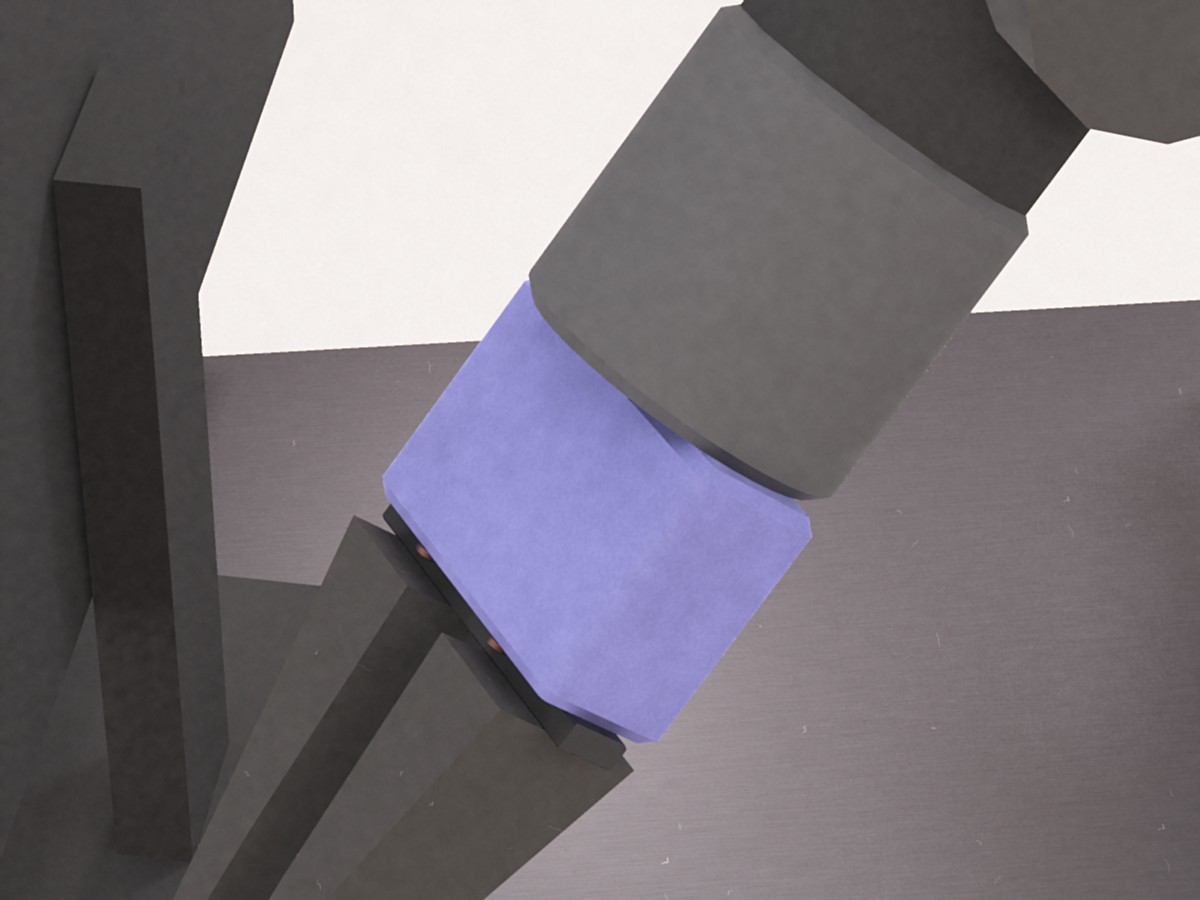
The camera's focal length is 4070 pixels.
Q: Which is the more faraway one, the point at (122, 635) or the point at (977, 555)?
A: the point at (977, 555)
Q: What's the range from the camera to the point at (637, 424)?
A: 0.76 m
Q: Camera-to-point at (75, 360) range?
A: 1.18 m
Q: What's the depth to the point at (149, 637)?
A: 1.25 m
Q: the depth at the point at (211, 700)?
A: 1.31 m
